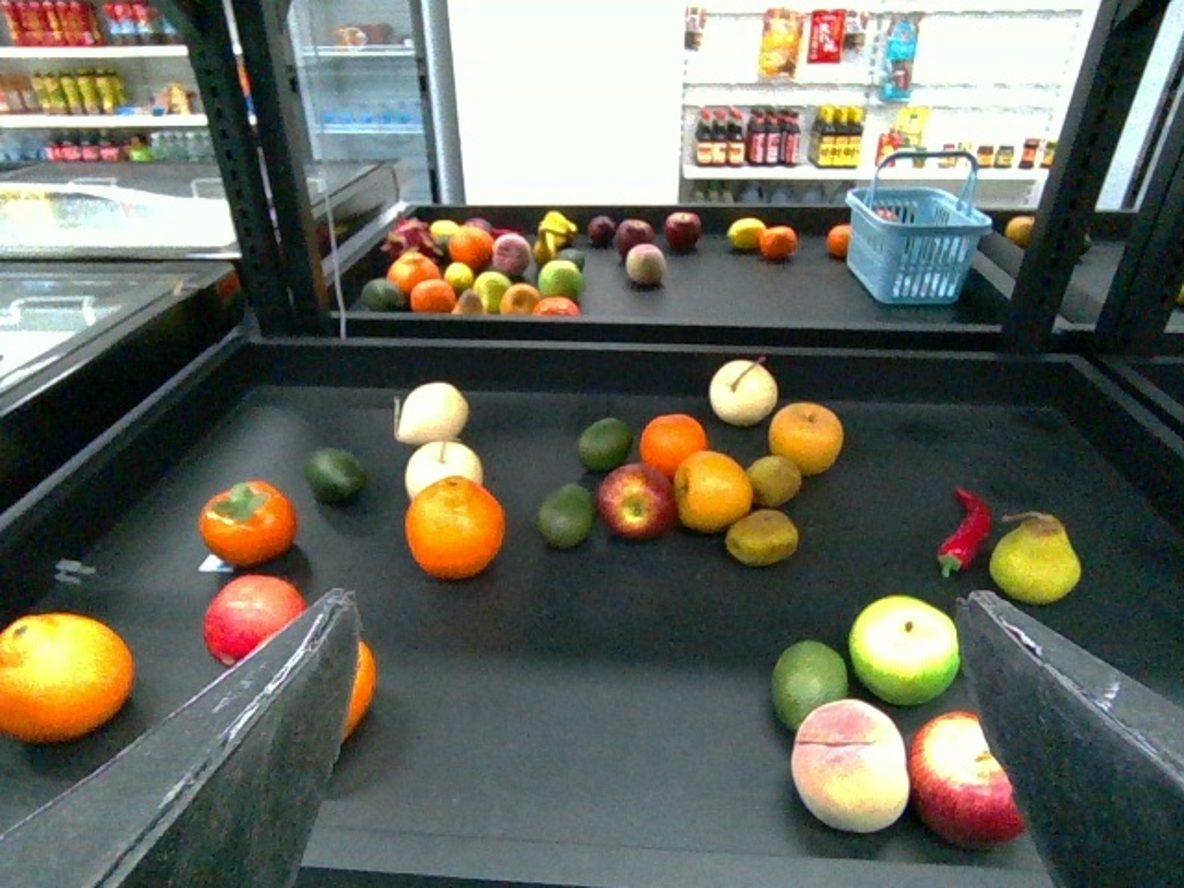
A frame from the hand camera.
<question>Do you know how wide the orange is? (Unit: centimetres) Tell me briefly.</question>
<answer>About 8 cm.</answer>
<question>Need depth of the small yellow fruit from the camera. (Unit: centimetres) Tell me briefly.</question>
<answer>It's about 167 cm away.</answer>
